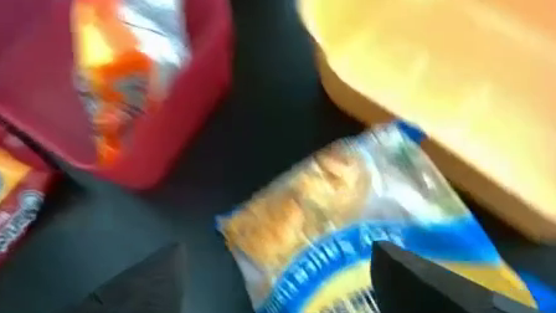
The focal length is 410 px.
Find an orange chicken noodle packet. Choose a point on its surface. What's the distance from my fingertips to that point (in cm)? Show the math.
Where the fingertips would meet: pixel (288, 265), depth ~ 10.9 cm
Orange chicken noodle packet: pixel (125, 18), depth ~ 18.0 cm
Ahead = object depth - fingertip depth = 18.0 - 10.9 = 7.1 cm
Right of the fingertips ~ -6.5 cm
Down from the fingertips ~ -9.7 cm
Total distance = sqrt(ahead**2 + right**2 + down**2) = sqrt(7.1**2 + (-6.5)**2 + (-9.7)**2) = 13.7 cm
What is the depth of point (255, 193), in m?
0.267
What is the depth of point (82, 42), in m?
0.174
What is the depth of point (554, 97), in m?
0.252
